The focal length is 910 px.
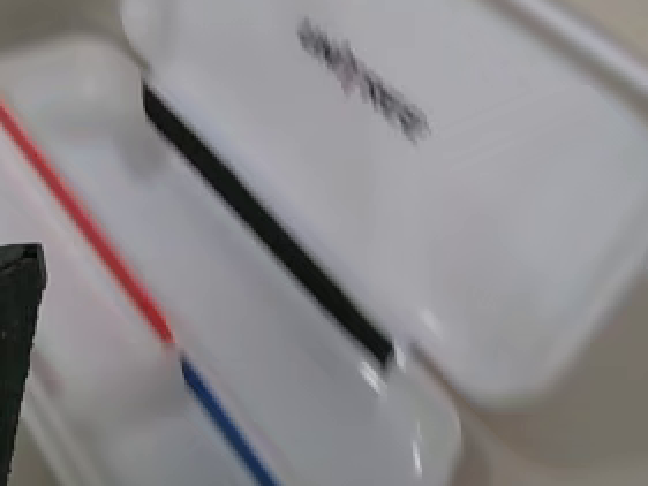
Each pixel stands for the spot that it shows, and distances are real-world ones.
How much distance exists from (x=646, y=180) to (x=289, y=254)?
0.363 feet

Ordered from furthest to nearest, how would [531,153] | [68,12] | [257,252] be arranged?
[68,12], [257,252], [531,153]

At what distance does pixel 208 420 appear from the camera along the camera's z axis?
0.770 ft

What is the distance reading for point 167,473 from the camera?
0.224 metres

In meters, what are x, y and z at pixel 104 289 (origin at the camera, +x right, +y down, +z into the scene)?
(-0.063, 0.013, 0.259)

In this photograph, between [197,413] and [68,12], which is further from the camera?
[68,12]

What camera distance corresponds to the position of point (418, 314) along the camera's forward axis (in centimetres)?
24.0

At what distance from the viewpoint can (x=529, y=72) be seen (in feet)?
0.683

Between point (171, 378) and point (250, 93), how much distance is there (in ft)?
0.291

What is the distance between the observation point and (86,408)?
23.3 cm

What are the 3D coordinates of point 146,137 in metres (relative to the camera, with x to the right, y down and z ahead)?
(-0.061, -0.036, 0.306)

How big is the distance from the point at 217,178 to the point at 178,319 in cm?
5.3

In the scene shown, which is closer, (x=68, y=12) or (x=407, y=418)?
(x=407, y=418)

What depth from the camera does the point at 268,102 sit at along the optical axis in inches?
10.49

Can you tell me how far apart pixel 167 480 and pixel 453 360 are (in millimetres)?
77

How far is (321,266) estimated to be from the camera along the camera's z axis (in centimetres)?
26.2

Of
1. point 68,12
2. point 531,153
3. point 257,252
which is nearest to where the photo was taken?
point 531,153

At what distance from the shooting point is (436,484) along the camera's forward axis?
9.06 inches

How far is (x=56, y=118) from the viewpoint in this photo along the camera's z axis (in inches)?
12.13

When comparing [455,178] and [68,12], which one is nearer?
[455,178]

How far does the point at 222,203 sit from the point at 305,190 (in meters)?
0.038

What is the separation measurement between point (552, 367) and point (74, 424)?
0.389ft

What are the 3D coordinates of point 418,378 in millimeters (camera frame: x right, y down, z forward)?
(26, 37, 251)
